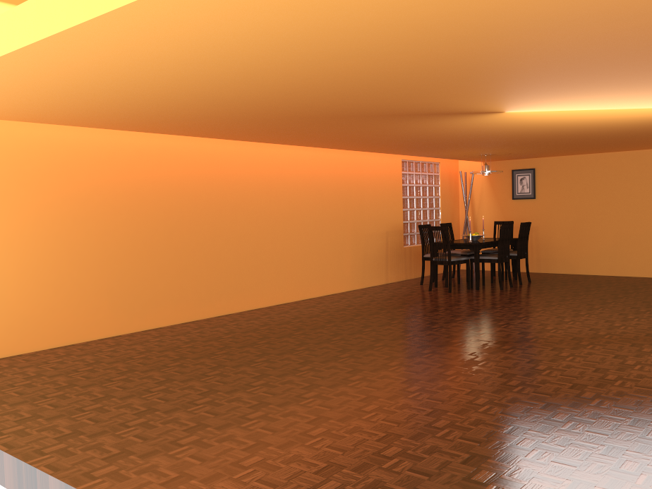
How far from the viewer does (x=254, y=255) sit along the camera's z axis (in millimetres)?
6679

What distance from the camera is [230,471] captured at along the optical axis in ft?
8.28

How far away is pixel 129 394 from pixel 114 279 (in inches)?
77.7

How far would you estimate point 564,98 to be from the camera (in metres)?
4.04

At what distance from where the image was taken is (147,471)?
2.55 m

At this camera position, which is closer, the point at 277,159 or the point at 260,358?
the point at 260,358

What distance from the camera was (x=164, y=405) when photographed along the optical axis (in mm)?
3427

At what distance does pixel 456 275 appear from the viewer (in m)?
9.32

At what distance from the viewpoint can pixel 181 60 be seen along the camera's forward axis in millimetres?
2759

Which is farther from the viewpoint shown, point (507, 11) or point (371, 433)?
point (371, 433)

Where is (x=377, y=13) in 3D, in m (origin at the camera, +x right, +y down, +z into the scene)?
(0.18, -0.80, 2.16)

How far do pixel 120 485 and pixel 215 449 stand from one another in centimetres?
45

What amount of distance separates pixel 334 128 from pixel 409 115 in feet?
2.66

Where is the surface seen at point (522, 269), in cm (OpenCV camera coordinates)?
(300, 38, 951)

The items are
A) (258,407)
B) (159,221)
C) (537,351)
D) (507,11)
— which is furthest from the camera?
(159,221)

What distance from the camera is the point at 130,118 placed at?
4366mm

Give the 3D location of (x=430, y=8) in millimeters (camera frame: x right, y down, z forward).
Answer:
(357, -806, 2123)

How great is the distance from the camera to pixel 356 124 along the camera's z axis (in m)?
5.02

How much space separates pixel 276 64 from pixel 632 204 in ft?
23.3

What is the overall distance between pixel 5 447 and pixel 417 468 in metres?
1.87

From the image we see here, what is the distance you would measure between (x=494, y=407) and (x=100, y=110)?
2.97 meters

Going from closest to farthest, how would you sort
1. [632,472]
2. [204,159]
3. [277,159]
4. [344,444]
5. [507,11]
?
[507,11]
[632,472]
[344,444]
[204,159]
[277,159]

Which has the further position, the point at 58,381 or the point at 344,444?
the point at 58,381
